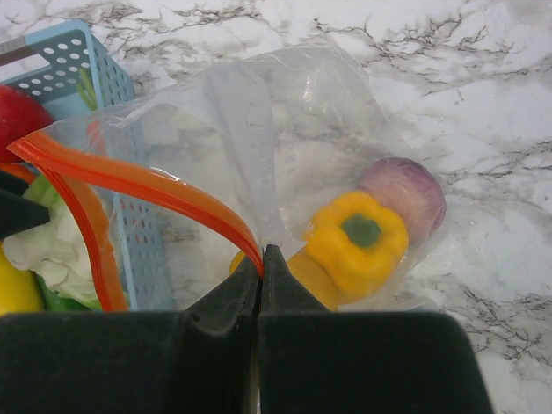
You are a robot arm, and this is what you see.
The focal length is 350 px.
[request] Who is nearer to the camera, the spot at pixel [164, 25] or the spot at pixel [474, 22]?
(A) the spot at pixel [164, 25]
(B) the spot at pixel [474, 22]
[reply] (B) the spot at pixel [474, 22]
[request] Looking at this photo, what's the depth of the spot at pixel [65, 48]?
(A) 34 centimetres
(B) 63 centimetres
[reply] (A) 34 centimetres
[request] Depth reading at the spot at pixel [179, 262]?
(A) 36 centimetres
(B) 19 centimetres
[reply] (A) 36 centimetres
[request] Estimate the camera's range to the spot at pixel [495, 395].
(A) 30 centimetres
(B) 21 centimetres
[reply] (A) 30 centimetres
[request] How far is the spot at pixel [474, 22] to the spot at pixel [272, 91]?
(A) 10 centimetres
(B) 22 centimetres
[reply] (B) 22 centimetres
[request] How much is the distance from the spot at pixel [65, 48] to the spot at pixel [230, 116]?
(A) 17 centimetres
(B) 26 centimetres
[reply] (A) 17 centimetres
